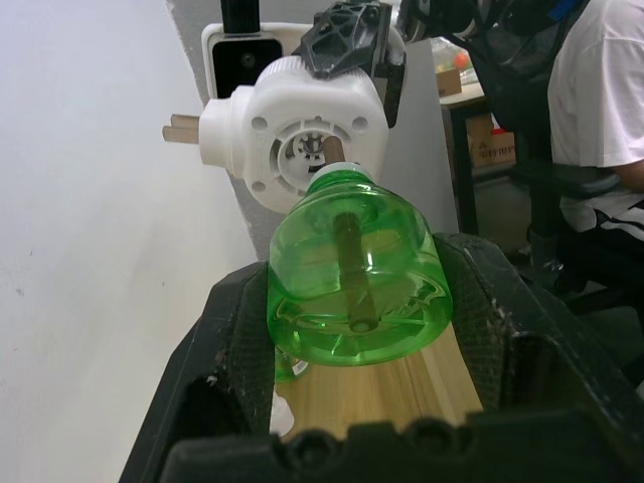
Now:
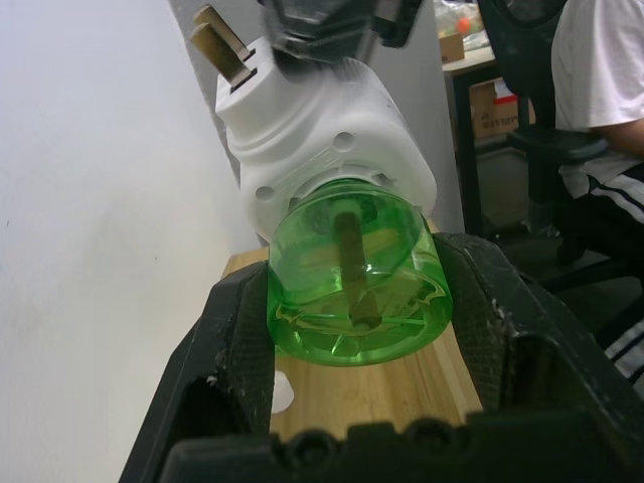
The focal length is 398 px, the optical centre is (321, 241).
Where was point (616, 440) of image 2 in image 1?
on the gripper
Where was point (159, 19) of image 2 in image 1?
[171, 56]
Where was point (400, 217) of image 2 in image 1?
on the gripper
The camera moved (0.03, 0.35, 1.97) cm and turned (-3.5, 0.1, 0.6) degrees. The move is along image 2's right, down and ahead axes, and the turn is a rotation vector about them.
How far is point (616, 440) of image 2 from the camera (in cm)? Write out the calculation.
In image 1: it moves with the camera, so can't triangulate
Depth ≈ 5.5 cm
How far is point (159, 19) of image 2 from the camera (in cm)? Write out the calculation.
In image 1: (171, 56)
Lens distortion: small
Corrected for the turn = (171, 56) rotated by (3.5, -0.1, -0.6) degrees = (163, 27)
Parallax in y = 27 - 19 = 8 px, too small to triangulate
Depth ≈ 61.3 cm
